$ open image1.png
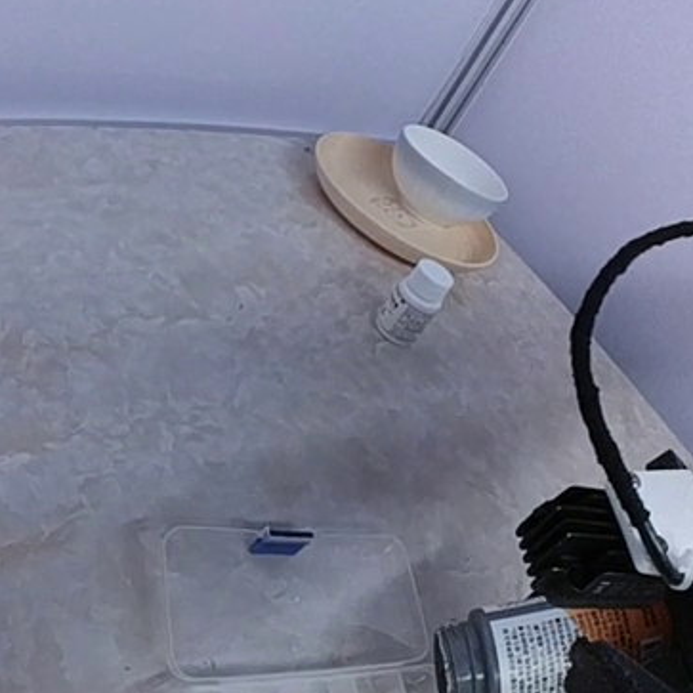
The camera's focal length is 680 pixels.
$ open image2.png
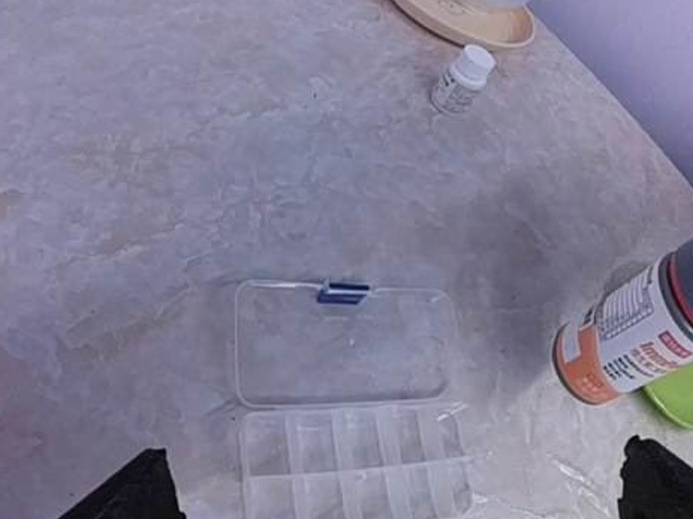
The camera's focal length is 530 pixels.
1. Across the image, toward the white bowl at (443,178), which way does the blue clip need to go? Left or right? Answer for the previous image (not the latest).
Right
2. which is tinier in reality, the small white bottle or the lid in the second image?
The small white bottle
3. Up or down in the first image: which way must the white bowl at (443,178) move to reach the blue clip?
Down
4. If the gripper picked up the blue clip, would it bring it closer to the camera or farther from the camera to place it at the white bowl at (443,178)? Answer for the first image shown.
Farther
